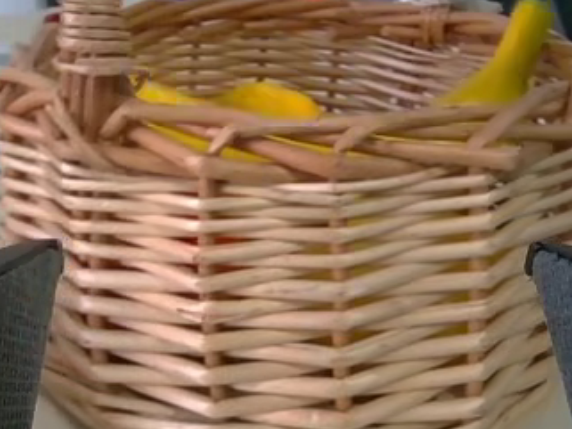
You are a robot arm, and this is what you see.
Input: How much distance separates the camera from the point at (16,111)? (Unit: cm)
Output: 18.0 centimetres
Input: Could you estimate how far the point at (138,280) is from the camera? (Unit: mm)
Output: 171 millimetres
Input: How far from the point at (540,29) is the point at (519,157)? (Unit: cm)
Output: 9.1 centimetres
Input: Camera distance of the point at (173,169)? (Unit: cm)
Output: 15.9 centimetres
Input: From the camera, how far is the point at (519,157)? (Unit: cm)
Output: 17.0 centimetres
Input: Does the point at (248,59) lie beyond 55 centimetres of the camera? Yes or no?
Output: No
